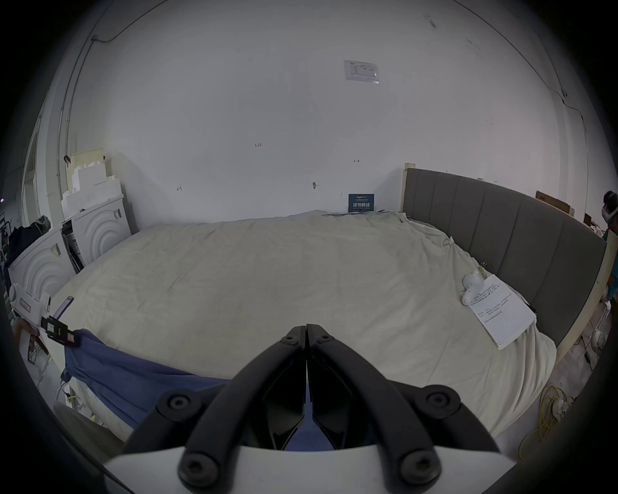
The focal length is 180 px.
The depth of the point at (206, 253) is 68.2cm.
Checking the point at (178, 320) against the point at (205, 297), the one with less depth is the point at (178, 320).
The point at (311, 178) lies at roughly 110.5cm from the camera.
